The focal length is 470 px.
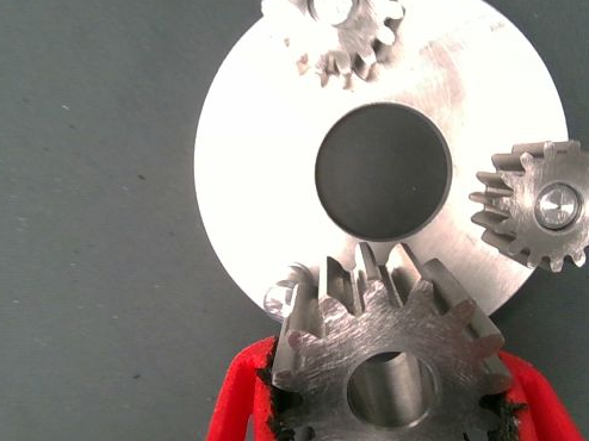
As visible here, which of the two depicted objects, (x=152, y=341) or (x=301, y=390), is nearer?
(x=301, y=390)

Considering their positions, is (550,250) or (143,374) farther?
(143,374)

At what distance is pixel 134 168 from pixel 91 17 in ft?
0.175

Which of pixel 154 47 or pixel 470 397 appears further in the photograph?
pixel 154 47

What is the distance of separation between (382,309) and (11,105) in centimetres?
16.4

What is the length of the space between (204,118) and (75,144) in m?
0.049

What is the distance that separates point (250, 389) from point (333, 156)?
0.344 ft

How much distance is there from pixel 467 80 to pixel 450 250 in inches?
2.38

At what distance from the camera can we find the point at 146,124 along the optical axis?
0.174 m

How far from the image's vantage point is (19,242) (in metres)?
0.183

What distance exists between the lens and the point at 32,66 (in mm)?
174

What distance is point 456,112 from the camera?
0.526ft

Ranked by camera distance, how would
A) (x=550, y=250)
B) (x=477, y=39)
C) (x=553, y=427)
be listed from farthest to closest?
1. (x=477, y=39)
2. (x=550, y=250)
3. (x=553, y=427)

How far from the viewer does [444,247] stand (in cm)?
16.6

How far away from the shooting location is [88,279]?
0.183 metres

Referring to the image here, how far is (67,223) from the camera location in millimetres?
181

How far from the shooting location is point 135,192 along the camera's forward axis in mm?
177

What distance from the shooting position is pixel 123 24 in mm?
170

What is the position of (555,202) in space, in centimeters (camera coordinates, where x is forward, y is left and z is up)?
(13.6, -8.0, 0.6)

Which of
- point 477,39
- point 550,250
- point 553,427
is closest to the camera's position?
point 553,427

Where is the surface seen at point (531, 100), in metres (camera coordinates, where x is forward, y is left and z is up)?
(0.158, -0.083, 0.042)

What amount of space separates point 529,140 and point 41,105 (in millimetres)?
175

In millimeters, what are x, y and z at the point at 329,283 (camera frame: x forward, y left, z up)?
(85, -7, -12)
